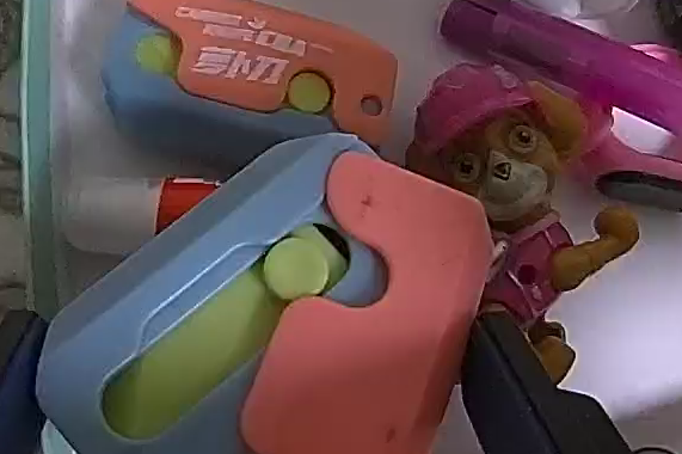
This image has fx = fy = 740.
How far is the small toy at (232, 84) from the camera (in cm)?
17.5
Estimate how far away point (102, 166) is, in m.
0.181
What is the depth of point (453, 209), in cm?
11.6
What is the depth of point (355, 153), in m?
0.120
